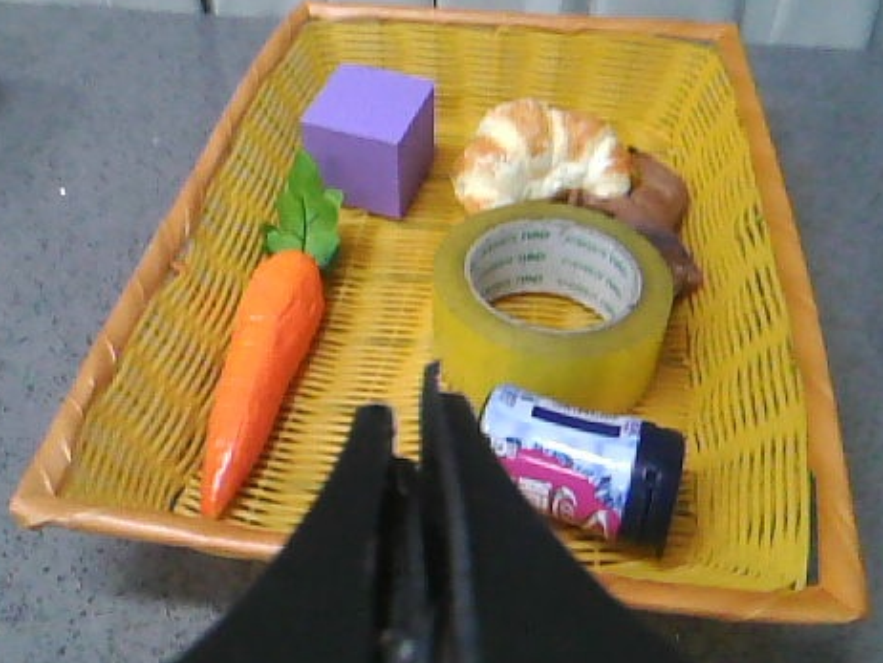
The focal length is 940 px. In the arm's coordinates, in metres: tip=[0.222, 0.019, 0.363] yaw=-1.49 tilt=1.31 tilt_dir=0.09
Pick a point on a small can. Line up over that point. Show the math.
Small can: at (581, 465)
Spot straight below the gripper: below the picture
Gap right in the picture ≈ 0.057 m
Gap up in the picture ≈ 0.160 m
Picture right, in the arm's axes = (cos(yaw), sin(yaw)) = (cos(-1.49), sin(-1.49)) = (0.081, -0.997)
Picture up, in the arm's axes = (-sin(yaw), cos(yaw)) = (0.997, 0.081)
Move = gap right * picture right + gap up * picture up = 0.057 * (0.081, -0.997) + 0.160 * (0.997, 0.081) = (0.164, -0.044) m
New position = tip + move = (0.222, 0.019) + (0.164, -0.044) = (0.386, -0.025) m
Length of the move = sqrt(0.164^2 + (-0.044)^2) = 0.170 m
Lined up before moving (within 0.02 m)? 0.170 >= 0.02, so no
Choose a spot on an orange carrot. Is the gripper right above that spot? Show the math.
Orange carrot: at (260, 360)
Spot straight below the gripper: below the picture
Gap right in the picture ≈ -0.075 m
Gap up in the picture ≈ 0.229 m
Picture right, in the arm's axes = (cos(yaw), sin(yaw)) = (cos(-1.49), sin(-1.49)) = (0.081, -0.997)
Picture up, in the arm's axes = (-sin(yaw), cos(yaw)) = (0.997, 0.081)
Move = gap right * picture right + gap up * picture up = -0.075 * (0.081, -0.997) + 0.229 * (0.997, 0.081) = (0.222, 0.093) m
New position = tip + move = (0.222, 0.019) + (0.222, 0.093) = (0.444, 0.112) m
Length of the move = sqrt(0.222^2 + 0.093^2) = 0.241 m
Lined up (within 0.02 m)? 0.241 >= 0.02, so no
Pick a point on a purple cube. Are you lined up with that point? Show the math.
Purple cube: at (367, 138)
Spot straight below the gripper: below the picture
Gap right in the picture ≈ -0.028 m
Gap up in the picture ≈ 0.357 m
Picture right, in the arm's axes = (cos(yaw), sin(yaw)) = (cos(-1.49), sin(-1.49)) = (0.081, -0.997)
Picture up, in the arm's axes = (-sin(yaw), cos(yaw)) = (0.997, 0.081)
Move = gap right * picture right + gap up * picture up = -0.028 * (0.081, -0.997) + 0.357 * (0.997, 0.081) = (0.354, 0.057) m
New position = tip + move = (0.222, 0.019) + (0.354, 0.057) = (0.576, 0.076) m
Length of the move = sqrt(0.354^2 + 0.057^2) = 0.359 m
Lined up (within 0.02 m)? 0.359 >= 0.02, so no
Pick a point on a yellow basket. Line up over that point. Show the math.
Yellow basket: at (155, 281)
Spot straight below the gripper: below the picture
Gap right in the picture ≈ -0.125 m
Gap up in the picture ≈ 0.258 m
Picture right, in the arm's axes = (cos(yaw), sin(yaw)) = (cos(-1.49), sin(-1.49)) = (0.081, -0.997)
Picture up, in the arm's axes = (-sin(yaw), cos(yaw)) = (0.997, 0.081)
Move = gap right * picture right + gap up * picture up = -0.125 * (0.081, -0.997) + 0.258 * (0.997, 0.081) = (0.247, 0.146) m
New position = tip + move = (0.222, 0.019) + (0.247, 0.146) = (0.469, 0.165) m
Length of the move = sqrt(0.247^2 + 0.146^2) = 0.287 m
Lined up before moving (within 0.02 m)? 0.287 >= 0.02, so no
